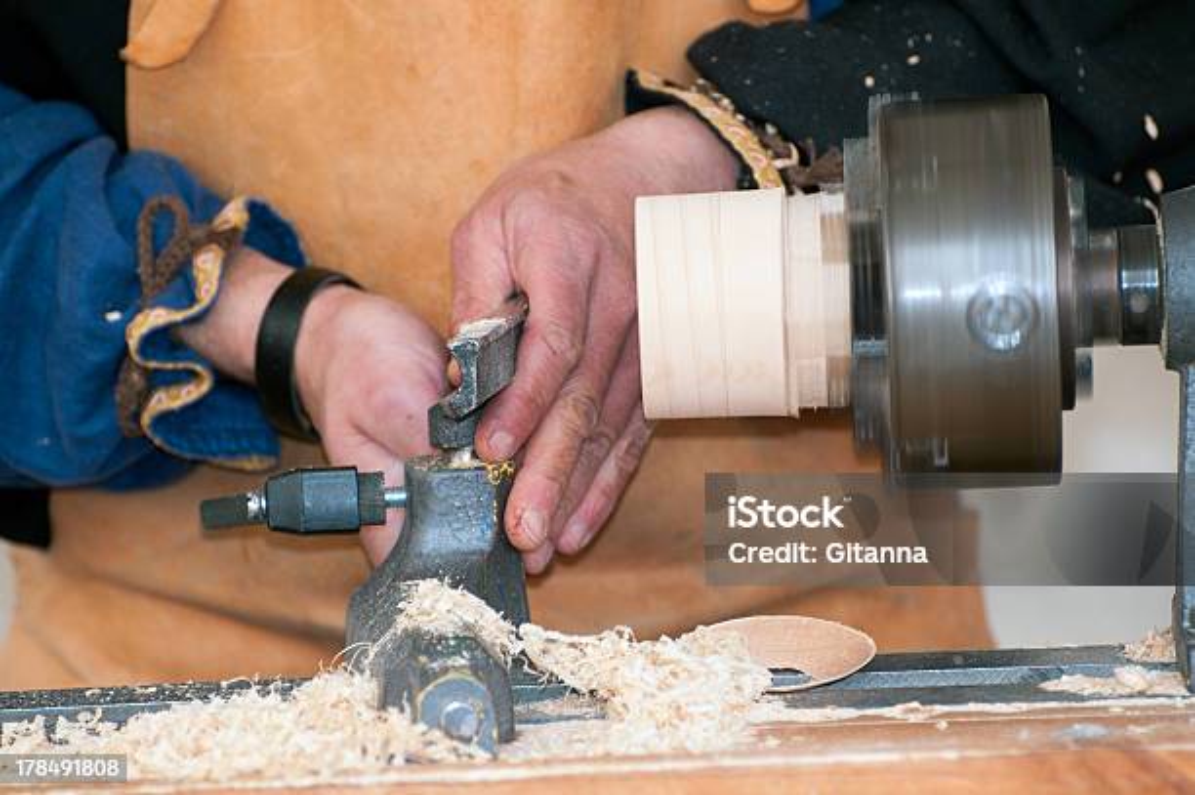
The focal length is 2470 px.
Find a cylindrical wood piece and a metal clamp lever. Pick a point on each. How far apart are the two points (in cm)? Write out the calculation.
Cylindrical wood piece: at (742, 303), depth ~ 84.4 cm
Metal clamp lever: at (307, 502), depth ~ 88.0 cm
Offset across the image ~ 16.8 cm
Depth offset = 88.0 - 84.4 = 3.6 cm
Distance = sqrt(offset across the image**2 + depth offset**2) = sqrt(16.8**2 + 3.6**2) = 17.2 cm
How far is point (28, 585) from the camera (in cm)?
124.5
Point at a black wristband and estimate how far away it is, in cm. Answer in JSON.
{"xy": [284, 348], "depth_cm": 108.0}
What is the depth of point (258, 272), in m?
1.11
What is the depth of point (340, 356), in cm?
106.1
